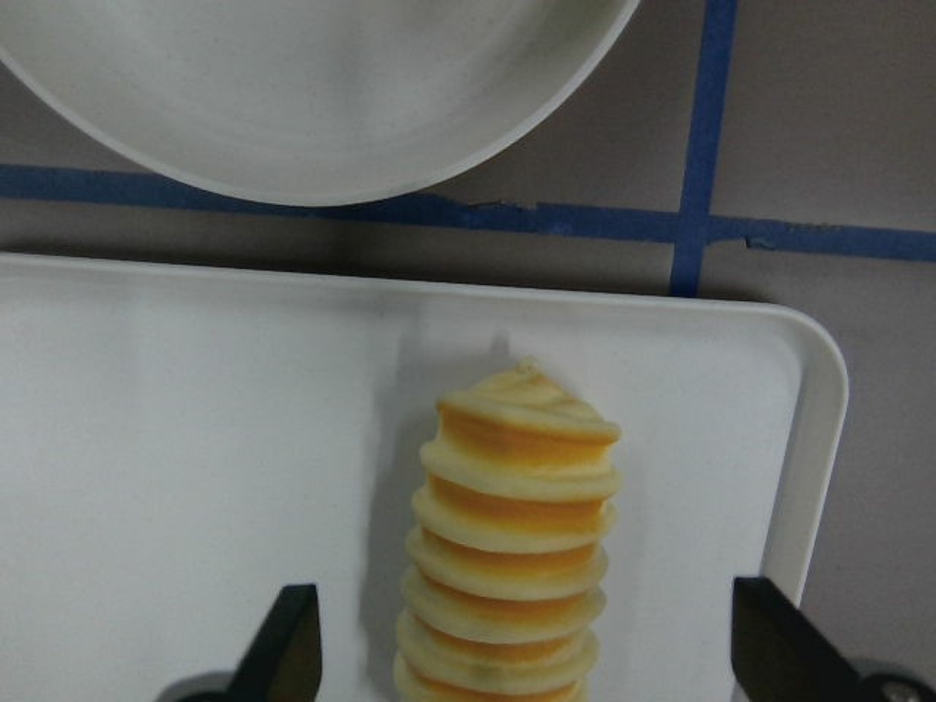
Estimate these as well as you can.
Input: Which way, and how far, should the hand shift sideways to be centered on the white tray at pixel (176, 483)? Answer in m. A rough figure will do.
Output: 0.11 metres to the left
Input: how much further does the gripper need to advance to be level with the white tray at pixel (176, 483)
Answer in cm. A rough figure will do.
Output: around 7 centimetres
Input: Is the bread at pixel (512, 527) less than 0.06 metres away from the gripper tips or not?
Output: yes
